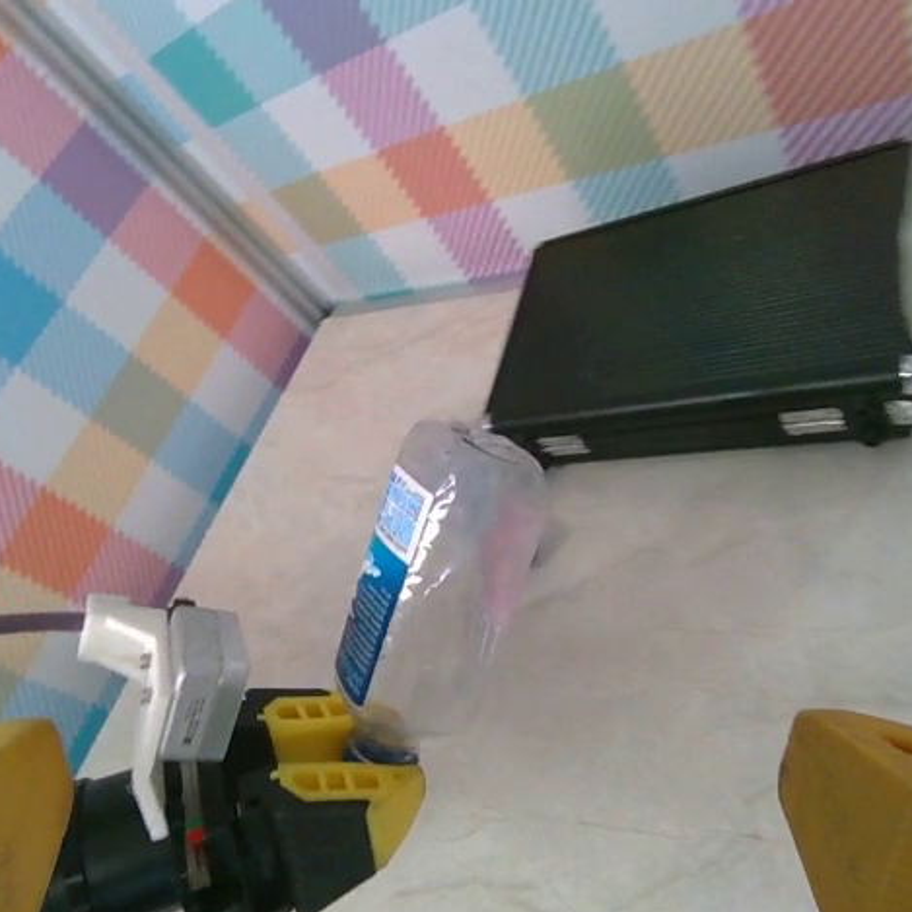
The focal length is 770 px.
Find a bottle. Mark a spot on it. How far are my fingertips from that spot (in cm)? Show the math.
Where the fingertips would meet: pixel (423, 757), depth ≈ 9.3 cm
Bottle: pixel (456, 535), depth ≈ 28.2 cm
Ahead = object depth − fingertip depth = 28.2 − 9.3 = 18.9 cm
Right of the fingertips ≈ 1.5 cm
Down from the fingertips ≈ -1.1 cm
Distance = √(ahead² + right² + down²) = √(18.9² + 1.5² + (-1.1)²) = 19.0 cm
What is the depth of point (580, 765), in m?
0.465
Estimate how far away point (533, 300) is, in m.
0.631
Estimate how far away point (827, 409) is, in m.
0.444
